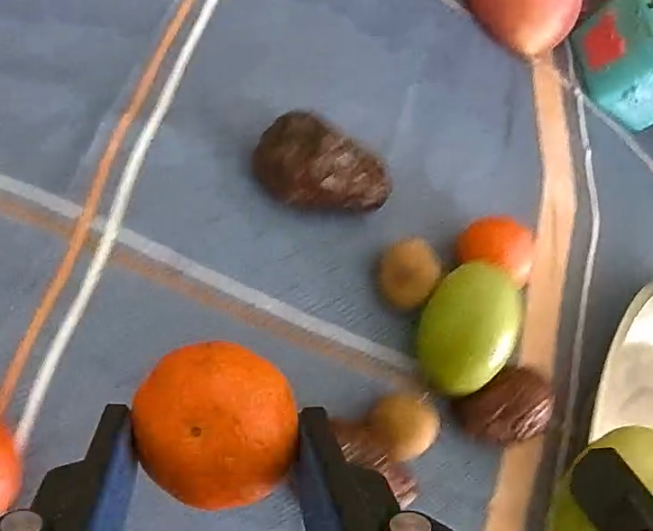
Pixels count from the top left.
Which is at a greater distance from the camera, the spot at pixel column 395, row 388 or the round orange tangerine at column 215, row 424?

the spot at pixel column 395, row 388

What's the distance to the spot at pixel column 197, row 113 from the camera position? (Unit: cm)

20.8 cm

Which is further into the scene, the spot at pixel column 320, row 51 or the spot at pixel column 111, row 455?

the spot at pixel column 320, row 51

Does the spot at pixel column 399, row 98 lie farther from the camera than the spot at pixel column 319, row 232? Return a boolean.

true

